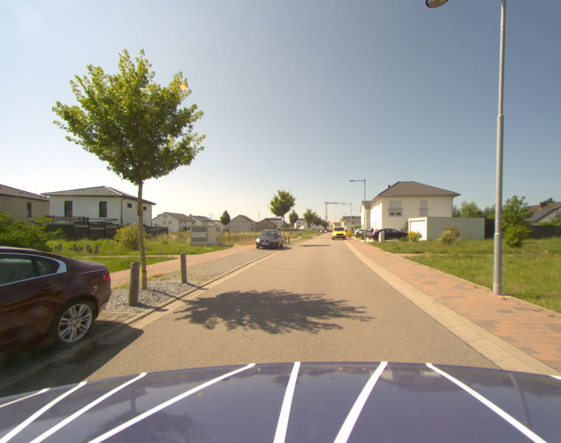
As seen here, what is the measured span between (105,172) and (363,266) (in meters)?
9.29

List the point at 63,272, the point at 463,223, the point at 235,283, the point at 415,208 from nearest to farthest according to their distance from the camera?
the point at 63,272
the point at 235,283
the point at 463,223
the point at 415,208

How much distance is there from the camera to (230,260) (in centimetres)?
1359

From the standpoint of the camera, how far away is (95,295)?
13.2 feet

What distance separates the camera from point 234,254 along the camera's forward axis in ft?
53.9

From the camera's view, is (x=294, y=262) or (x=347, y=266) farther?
(x=294, y=262)

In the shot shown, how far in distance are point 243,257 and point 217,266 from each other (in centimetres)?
356

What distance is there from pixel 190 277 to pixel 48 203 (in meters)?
49.5

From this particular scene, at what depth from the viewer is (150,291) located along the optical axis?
7.08 meters

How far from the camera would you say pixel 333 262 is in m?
12.1

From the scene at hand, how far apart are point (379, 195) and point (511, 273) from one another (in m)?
26.8

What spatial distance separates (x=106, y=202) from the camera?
125ft

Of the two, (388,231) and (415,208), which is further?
(415,208)

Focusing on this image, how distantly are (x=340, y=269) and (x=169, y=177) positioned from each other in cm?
685

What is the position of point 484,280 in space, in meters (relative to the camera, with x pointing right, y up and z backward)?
(5.83, -1.66, -6.83)

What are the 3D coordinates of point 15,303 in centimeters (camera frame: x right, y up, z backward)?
(-289, -91, -298)

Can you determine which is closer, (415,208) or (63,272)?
(63,272)

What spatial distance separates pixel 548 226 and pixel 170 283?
39267 millimetres

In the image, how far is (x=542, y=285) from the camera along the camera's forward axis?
5833 millimetres

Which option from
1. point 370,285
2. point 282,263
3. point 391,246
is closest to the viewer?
point 370,285

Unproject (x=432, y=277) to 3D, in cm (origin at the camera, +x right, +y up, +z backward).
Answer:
(483, -177, -767)

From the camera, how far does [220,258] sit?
559 inches

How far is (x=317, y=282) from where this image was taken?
7.87m
